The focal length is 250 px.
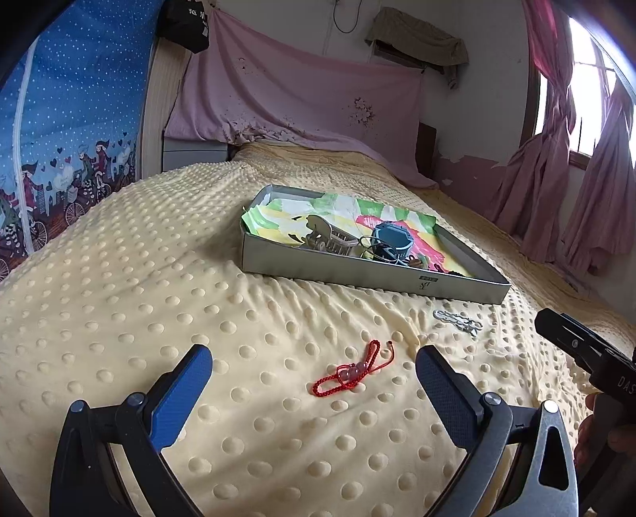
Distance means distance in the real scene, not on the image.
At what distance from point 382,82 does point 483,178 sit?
1.019 m

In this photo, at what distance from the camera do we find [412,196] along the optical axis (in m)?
0.847

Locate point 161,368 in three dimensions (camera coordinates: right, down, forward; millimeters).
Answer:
(-86, 52, 113)

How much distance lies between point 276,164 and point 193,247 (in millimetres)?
782

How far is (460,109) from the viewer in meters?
1.269

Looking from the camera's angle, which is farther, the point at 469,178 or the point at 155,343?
the point at 469,178

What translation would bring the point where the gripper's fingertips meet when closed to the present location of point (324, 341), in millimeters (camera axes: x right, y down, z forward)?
(8, 13, 46)

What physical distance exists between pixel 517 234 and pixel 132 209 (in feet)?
4.561

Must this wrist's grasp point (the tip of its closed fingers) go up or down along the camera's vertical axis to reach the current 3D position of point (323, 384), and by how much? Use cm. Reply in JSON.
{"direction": "down", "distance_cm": 3.4}

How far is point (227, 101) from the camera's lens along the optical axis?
3.727ft

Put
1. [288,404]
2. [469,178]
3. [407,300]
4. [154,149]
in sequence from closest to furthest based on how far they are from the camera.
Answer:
[288,404] → [407,300] → [154,149] → [469,178]

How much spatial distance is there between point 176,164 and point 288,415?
1513mm

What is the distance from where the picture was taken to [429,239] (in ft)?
1.419

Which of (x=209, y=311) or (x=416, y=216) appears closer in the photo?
(x=209, y=311)

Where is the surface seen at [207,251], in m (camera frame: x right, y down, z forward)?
(-0.107, -0.026, 0.228)

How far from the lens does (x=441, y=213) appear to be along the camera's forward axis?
104.2 centimetres

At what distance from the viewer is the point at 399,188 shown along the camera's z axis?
96.3 centimetres

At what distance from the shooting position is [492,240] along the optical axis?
844mm

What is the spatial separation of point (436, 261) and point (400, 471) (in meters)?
0.326

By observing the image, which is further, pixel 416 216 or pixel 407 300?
pixel 416 216

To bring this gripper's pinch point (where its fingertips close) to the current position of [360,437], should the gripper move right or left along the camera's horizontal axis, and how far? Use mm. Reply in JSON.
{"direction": "right", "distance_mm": 26}

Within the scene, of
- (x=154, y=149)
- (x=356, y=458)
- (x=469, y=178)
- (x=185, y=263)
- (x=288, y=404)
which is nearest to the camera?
(x=356, y=458)

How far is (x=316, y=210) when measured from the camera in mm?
413

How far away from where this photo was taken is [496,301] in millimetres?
267

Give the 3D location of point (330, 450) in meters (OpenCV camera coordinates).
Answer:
(0.008, 0.094, 0.108)

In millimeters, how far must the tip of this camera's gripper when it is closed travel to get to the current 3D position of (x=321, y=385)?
38

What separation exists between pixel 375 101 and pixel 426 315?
181.4 centimetres
